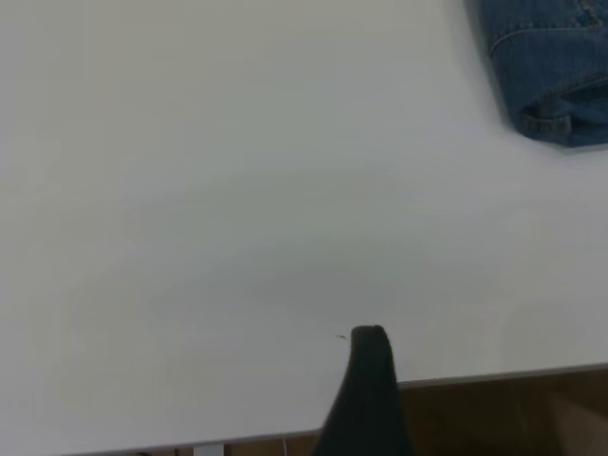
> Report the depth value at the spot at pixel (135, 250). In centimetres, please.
Approx. 45.4 cm.
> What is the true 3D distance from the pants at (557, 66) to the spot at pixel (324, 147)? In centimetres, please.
Approx. 19.8 cm.
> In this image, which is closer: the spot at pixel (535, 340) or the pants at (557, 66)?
The spot at pixel (535, 340).
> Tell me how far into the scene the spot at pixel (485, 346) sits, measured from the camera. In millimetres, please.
Approx. 393 mm.
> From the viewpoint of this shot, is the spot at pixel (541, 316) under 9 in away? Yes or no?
No.
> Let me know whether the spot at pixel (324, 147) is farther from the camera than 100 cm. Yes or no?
No.
